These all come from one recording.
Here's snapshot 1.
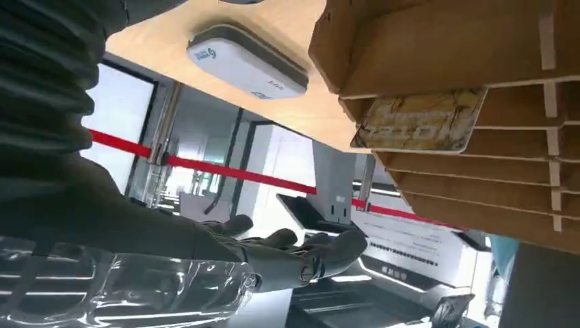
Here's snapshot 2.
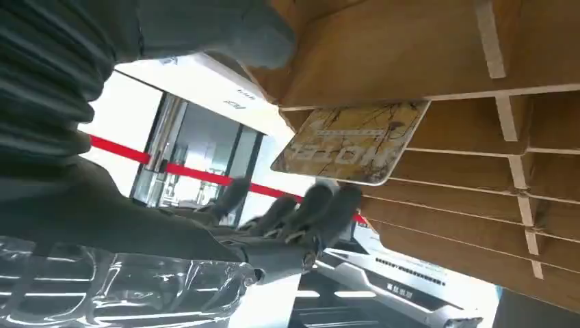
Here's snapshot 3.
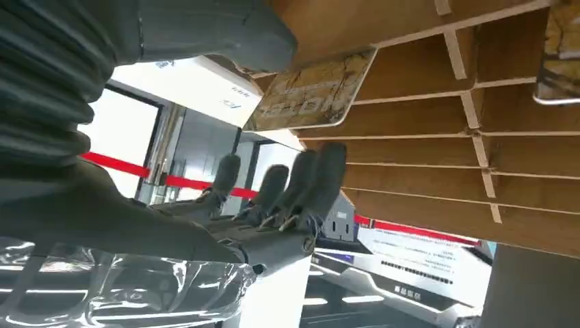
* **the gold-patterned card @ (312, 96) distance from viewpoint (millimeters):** 109
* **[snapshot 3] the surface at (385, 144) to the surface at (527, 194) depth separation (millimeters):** 30
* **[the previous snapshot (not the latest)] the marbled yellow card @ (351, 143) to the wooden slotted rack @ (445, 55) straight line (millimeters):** 38
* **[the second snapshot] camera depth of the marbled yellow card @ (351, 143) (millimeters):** 97
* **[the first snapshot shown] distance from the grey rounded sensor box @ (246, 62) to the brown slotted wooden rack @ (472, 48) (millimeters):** 219
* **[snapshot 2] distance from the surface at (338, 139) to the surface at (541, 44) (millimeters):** 58
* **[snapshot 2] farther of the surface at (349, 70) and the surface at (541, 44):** surface at (349, 70)
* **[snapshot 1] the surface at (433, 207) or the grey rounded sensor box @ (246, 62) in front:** surface at (433, 207)
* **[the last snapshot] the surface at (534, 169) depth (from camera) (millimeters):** 117
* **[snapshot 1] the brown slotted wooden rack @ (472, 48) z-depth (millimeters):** 122
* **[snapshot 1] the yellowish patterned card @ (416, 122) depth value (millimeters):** 124
